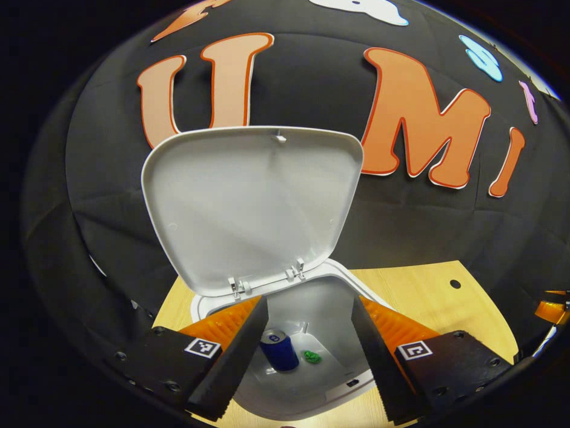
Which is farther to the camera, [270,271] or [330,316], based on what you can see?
[330,316]

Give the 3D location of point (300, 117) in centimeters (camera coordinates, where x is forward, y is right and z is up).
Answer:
(30.9, 2.2, 19.7)

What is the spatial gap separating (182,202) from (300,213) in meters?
0.12

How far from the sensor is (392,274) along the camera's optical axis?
612 mm

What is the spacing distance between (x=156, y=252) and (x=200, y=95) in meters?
0.57

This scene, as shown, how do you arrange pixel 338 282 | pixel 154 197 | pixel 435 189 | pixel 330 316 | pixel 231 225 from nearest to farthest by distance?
pixel 154 197 → pixel 231 225 → pixel 338 282 → pixel 330 316 → pixel 435 189

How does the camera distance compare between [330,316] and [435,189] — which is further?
[435,189]

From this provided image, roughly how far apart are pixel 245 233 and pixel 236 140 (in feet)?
0.34

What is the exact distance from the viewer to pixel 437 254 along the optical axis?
0.58m

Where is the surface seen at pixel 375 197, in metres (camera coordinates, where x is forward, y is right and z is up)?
(0.416, 0.210, 0.045)

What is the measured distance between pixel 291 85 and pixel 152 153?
28.1 cm

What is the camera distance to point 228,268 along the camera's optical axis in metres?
0.21

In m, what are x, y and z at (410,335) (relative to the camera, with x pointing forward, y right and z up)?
(0.067, 0.064, -0.073)

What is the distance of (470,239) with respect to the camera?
0.52m

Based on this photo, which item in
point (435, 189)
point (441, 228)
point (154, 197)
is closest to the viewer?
point (154, 197)

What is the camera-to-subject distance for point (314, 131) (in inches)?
6.13

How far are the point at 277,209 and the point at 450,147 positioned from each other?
44.3cm

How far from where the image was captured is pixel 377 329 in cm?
8.3

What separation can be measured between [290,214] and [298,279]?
4.94 inches

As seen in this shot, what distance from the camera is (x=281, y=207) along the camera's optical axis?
0.20 meters

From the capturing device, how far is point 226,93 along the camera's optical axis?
0.27m

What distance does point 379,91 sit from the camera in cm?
26.0
